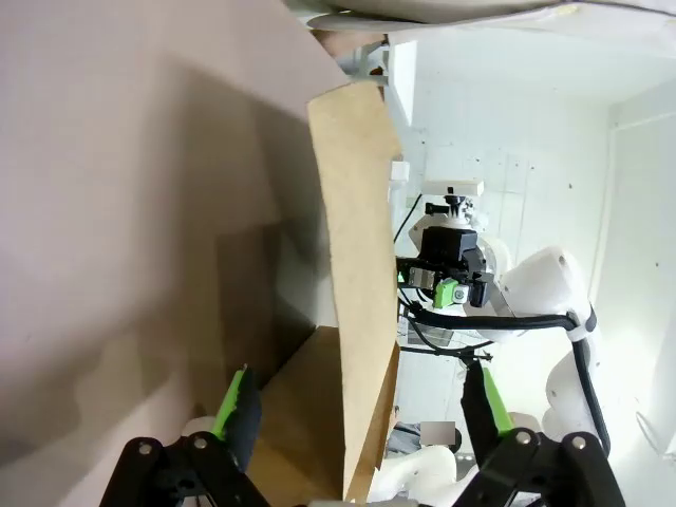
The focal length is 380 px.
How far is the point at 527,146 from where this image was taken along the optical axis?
2.72 metres

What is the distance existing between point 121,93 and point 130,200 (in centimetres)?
4.1

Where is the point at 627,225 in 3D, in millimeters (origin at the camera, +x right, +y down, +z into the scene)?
(2207, -258, 2329)

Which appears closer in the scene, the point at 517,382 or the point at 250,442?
the point at 250,442

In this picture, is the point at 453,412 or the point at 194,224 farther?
the point at 453,412

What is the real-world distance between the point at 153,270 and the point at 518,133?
10.314ft

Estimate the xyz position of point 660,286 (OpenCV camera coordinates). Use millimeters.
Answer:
(2075, 177, 1838)

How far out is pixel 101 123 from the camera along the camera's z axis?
0.355 ft

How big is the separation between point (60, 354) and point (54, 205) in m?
0.05

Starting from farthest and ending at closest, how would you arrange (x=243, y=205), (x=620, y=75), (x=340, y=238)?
(x=620, y=75) → (x=243, y=205) → (x=340, y=238)

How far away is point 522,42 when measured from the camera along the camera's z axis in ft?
6.17

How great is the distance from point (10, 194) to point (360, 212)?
15.6cm

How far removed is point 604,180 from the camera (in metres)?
2.62

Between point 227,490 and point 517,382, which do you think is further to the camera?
point 517,382

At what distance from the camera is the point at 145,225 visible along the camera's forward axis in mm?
140

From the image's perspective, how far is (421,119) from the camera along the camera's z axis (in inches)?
112.66

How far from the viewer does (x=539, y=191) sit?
2792 mm

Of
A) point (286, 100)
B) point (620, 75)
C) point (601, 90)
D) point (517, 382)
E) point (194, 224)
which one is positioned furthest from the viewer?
point (517, 382)

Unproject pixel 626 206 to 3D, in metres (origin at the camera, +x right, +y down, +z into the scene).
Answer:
(2.219, -0.407, 2.342)

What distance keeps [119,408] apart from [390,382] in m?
0.30

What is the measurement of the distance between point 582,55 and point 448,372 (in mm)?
2843

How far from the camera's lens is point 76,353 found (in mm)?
107

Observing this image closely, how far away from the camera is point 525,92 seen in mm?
2601
